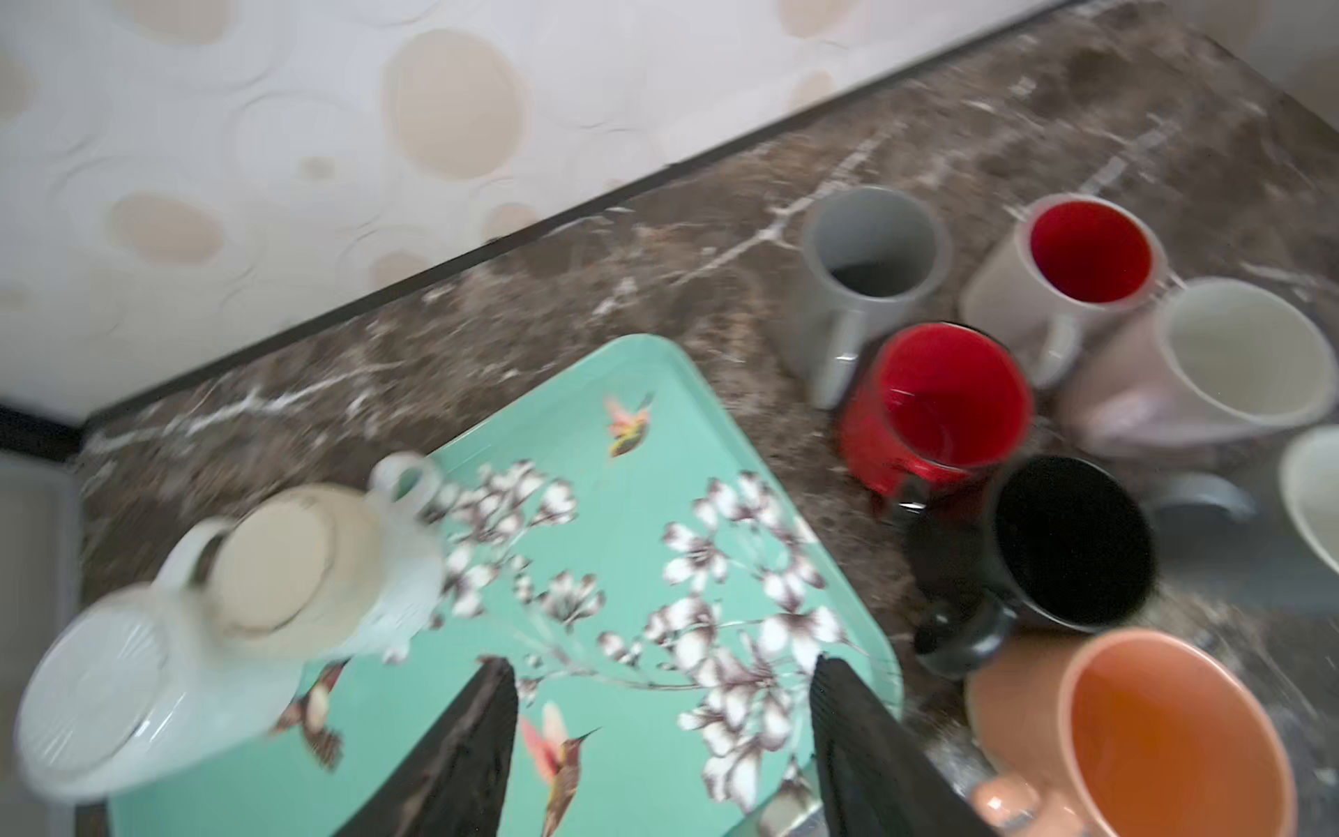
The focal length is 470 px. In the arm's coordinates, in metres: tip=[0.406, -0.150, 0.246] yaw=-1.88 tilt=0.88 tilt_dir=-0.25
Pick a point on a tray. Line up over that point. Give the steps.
Tray: at (616, 518)
Spot straight below the gripper: (686, 653)
Gap right in the image ~ -0.048 m
Gap up in the image ~ 0.083 m
Image right, in the arm's axes = (cos(yaw), sin(yaw)) = (cos(-1.88), sin(-1.88)) = (-0.304, -0.953)
Image up, in the arm's axes = (-sin(yaw), cos(yaw)) = (0.953, -0.304)
Move = gap right * image right + gap up * image up = -0.048 * (-0.304, -0.953) + 0.083 * (0.953, -0.304) = (0.094, 0.021) m
Goal = tip + move = (0.406, -0.150) + (0.094, 0.021) = (0.500, -0.129) m
Distance to move = sqrt(0.094**2 + 0.021**2) = 0.096 m
Lined up before moving (within 0.02 m)? 0.096 >= 0.02, so no
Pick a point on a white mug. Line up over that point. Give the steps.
White mug: at (1220, 367)
Spot straight below the gripper: (686, 653)
Gap right in the image ~ 0.342 m
Gap up in the image ~ 0.150 m
Image right, in the arm's axes = (cos(yaw), sin(yaw)) = (cos(-1.88), sin(-1.88)) = (-0.304, -0.953)
Image up, in the arm's axes = (-sin(yaw), cos(yaw)) = (0.953, -0.304)
Move = gap right * image right + gap up * image up = 0.342 * (-0.304, -0.953) + 0.150 * (0.953, -0.304) = (0.039, -0.372) m
Goal = tip + move = (0.406, -0.150) + (0.039, -0.372) = (0.445, -0.522) m
Distance to move = sqrt(0.039**2 + (-0.372)**2) = 0.374 m
Lined up before moving (within 0.02 m)? 0.374 >= 0.02, so no
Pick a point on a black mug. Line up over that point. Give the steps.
Black mug: at (1029, 550)
Spot straight below the gripper: (686, 653)
Gap right in the image ~ 0.224 m
Gap up in the image ~ 0.055 m
Image right, in the arm's axes = (cos(yaw), sin(yaw)) = (cos(-1.88), sin(-1.88)) = (-0.304, -0.953)
Image up, in the arm's axes = (-sin(yaw), cos(yaw)) = (0.953, -0.304)
Move = gap right * image right + gap up * image up = 0.224 * (-0.304, -0.953) + 0.055 * (0.953, -0.304) = (-0.016, -0.230) m
Goal = tip + move = (0.406, -0.150) + (-0.016, -0.230) = (0.390, -0.380) m
Distance to move = sqrt((-0.016)**2 + (-0.230)**2) = 0.231 m
Lined up before moving (within 0.02 m)? 0.231 >= 0.02, so no
